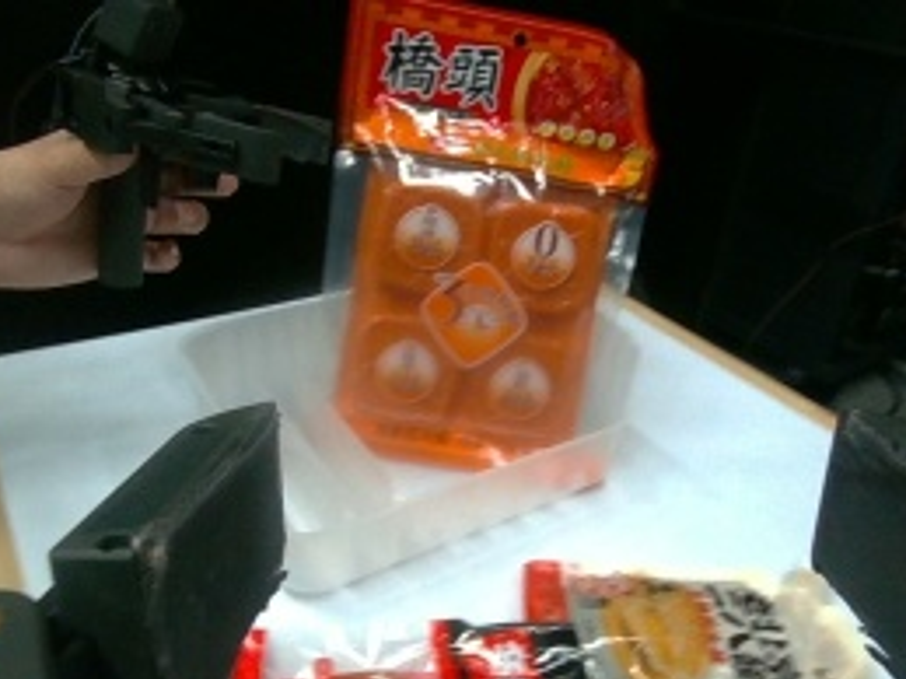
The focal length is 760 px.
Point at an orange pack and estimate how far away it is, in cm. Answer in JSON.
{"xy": [498, 155], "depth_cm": 43.8}
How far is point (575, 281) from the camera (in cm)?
44.9
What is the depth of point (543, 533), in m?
0.433
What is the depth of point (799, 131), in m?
1.474
